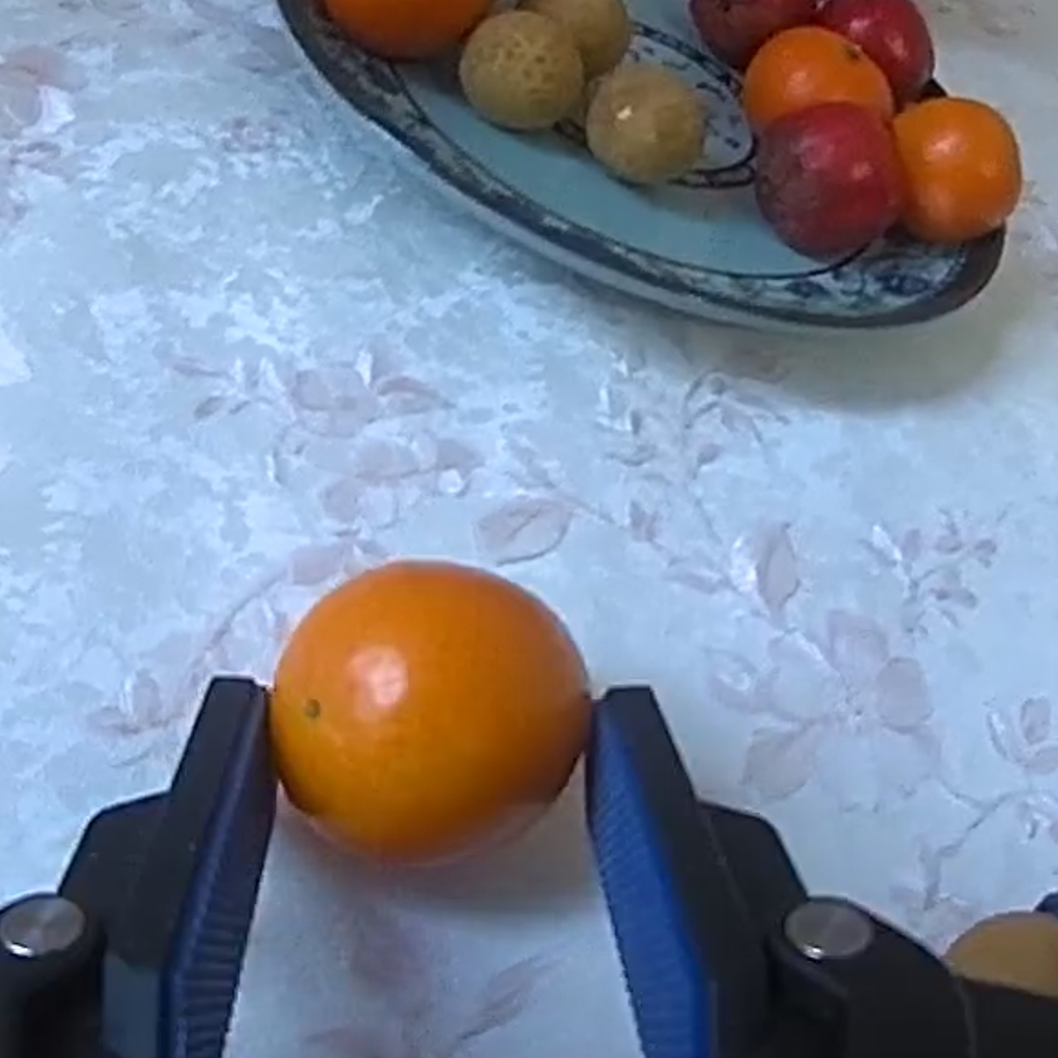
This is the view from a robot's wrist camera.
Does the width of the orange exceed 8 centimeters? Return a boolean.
false

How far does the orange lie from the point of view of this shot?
About 10.4 centimeters from the camera.

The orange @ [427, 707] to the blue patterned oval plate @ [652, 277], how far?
The distance is about 9.6 centimeters.

